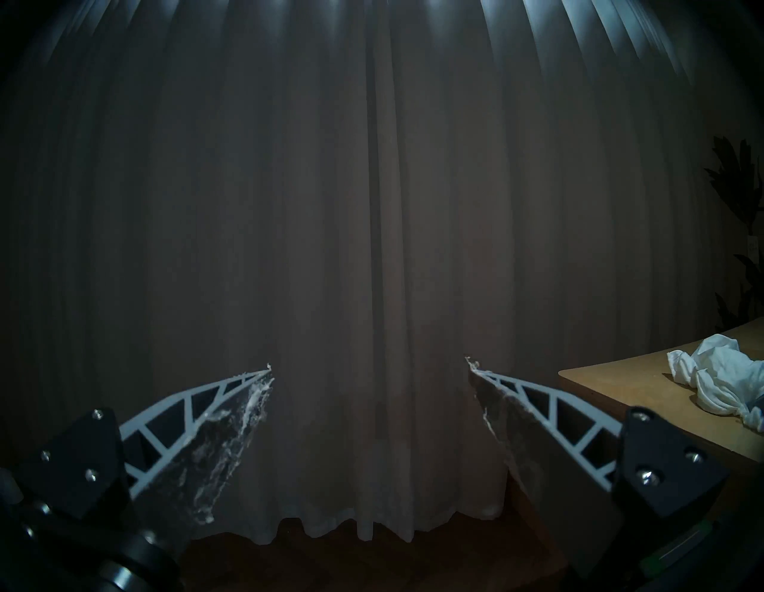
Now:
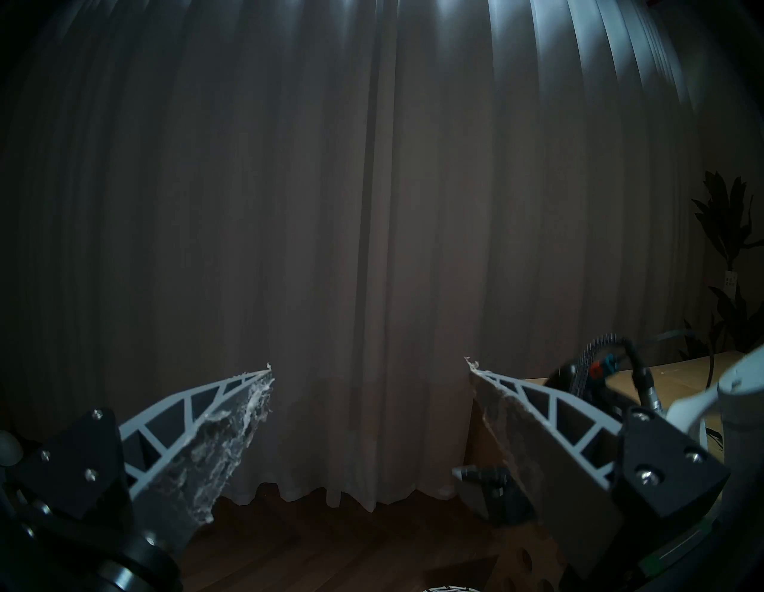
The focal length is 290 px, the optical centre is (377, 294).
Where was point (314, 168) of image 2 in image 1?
[315, 165]
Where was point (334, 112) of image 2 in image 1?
[332, 105]
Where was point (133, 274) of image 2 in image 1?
[128, 295]
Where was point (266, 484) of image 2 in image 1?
[289, 520]
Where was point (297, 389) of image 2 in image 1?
[315, 410]
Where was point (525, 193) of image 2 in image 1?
[542, 174]
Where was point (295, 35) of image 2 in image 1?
[284, 34]
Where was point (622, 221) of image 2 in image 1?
[643, 196]
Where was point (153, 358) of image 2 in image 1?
[154, 385]
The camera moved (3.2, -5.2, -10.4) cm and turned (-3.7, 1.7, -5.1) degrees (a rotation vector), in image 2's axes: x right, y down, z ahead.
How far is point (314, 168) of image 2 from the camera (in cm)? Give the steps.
Match in image 1: (315, 165)
Lens distortion: small
Corrected for the turn = (315, 165) rotated by (3.7, -1.7, 5.1) degrees = (317, 135)
Disparity in y = 135 - 168 = -33 px
Pixels from centre = 135 - 294 = -159 px
Depth = (focal length · move down - pixels from centre · move ahead) / disparity = (290 · (-5.2) - (-159) · (-10.4)) / (-33) = (-1508 - 1653.6) / (-33) = -3161.6 / (-33) = 95.8 cm
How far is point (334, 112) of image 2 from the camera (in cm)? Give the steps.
Match in image 1: (332, 105)
Lens distortion: too large to triangulate
Depth by eye ≈ 93.4 cm
